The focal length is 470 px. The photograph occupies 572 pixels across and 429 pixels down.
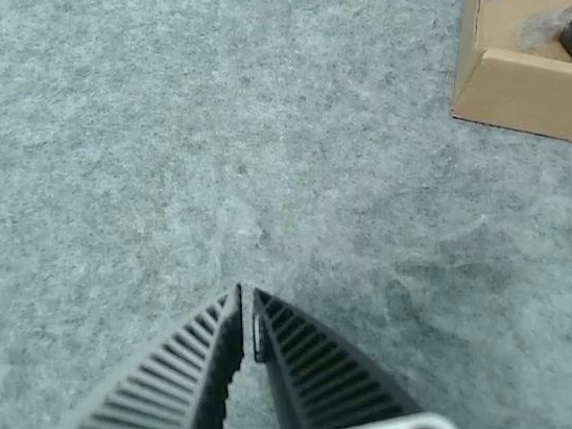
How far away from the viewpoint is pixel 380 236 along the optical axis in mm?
206

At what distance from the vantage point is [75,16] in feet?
0.878

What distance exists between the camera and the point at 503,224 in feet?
0.679

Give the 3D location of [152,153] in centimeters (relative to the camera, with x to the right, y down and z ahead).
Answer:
(-6.3, -2.9, 22.6)

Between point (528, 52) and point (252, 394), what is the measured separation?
222mm

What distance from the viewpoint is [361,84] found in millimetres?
240

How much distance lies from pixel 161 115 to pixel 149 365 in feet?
0.543

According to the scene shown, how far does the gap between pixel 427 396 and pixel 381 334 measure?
0.092ft

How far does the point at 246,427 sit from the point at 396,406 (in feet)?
0.366

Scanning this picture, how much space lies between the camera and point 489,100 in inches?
8.77

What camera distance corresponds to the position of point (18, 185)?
221 mm

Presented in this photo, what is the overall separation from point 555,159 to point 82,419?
0.223m

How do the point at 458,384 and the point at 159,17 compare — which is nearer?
the point at 458,384

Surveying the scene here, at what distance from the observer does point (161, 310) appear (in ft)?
0.642

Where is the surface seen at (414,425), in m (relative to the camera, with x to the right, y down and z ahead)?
(0.021, 0.034, 0.075)

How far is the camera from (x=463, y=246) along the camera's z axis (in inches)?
8.01

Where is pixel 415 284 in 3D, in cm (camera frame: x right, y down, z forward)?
(5.5, 3.0, 19.8)

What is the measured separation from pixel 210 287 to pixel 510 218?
0.445 ft

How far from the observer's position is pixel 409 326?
0.624 ft
